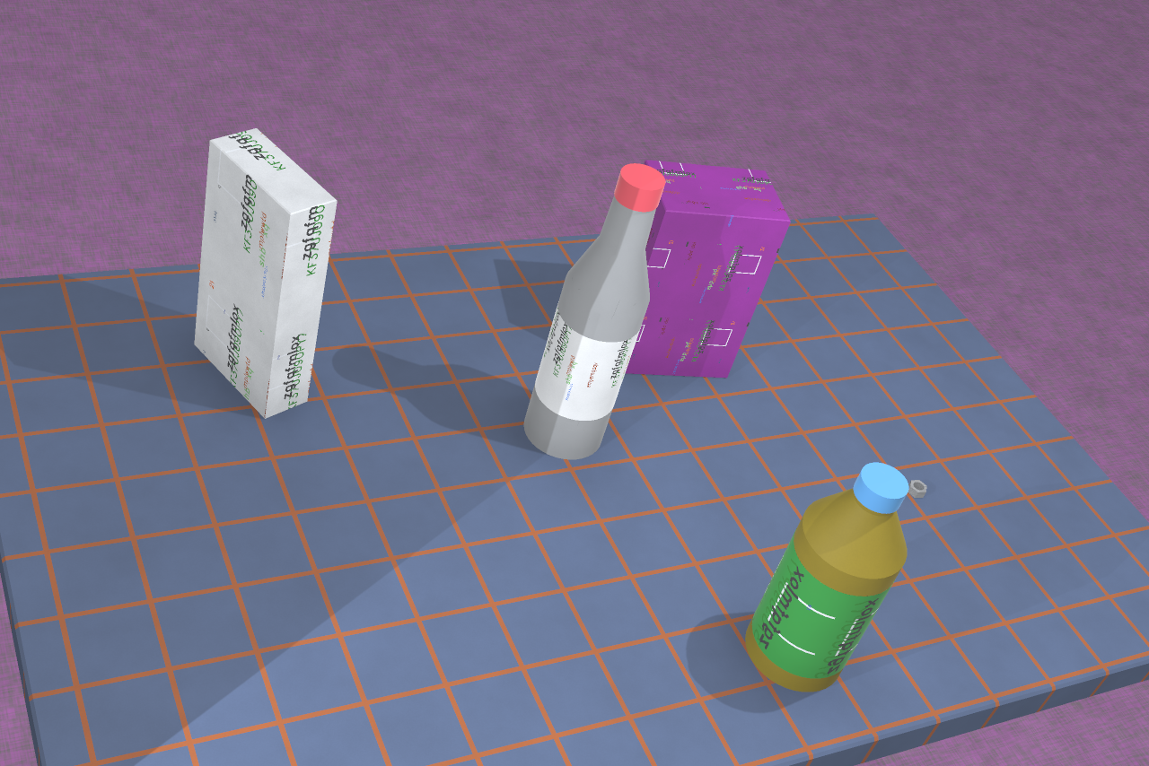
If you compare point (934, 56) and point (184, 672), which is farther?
point (934, 56)

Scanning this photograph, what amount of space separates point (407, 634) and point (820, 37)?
8.241 feet

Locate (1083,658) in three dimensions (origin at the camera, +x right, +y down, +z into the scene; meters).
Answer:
(0.363, 0.197, 1.011)

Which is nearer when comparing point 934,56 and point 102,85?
point 102,85

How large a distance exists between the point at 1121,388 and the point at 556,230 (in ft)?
3.238

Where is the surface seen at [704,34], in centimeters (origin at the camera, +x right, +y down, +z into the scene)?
(27.6, -74.1, 300.9)

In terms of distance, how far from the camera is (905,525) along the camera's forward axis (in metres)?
1.073

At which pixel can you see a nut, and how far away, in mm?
(916,489), 1096 mm

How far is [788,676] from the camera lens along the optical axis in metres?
0.921

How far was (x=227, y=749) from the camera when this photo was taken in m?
0.800

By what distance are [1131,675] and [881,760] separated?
696mm

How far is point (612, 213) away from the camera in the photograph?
3.034 feet

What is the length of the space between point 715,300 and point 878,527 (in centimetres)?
29.5

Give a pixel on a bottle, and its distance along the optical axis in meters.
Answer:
(596,325), 0.957 meters

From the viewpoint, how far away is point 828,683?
931 mm

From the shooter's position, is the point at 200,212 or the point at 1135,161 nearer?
the point at 200,212

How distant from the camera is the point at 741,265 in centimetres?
107.3

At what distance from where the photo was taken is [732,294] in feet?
3.582

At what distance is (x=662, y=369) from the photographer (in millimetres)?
1133
